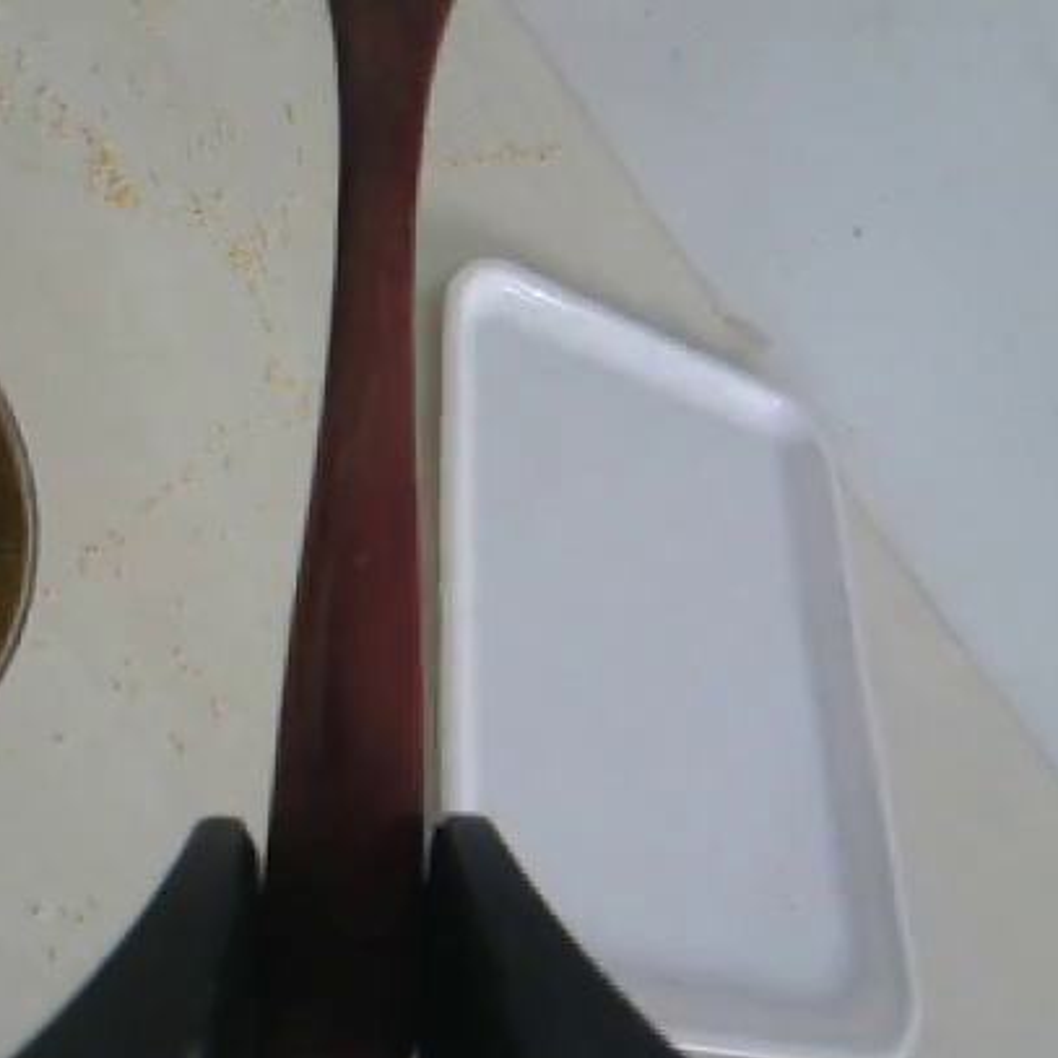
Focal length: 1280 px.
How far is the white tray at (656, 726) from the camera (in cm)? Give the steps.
Real size ≈ 27.3 cm
Edges: (585, 301), (703, 1049)
Size in the image = √((703 − 585)² + (1049 − 301)²) = 757 px
Distance from the camera = focal length × real size / size in the image = 1280 × 27.3 / 757 = 46.2 cm
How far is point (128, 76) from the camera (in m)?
0.41
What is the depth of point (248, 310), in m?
0.41
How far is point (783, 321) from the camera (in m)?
0.53
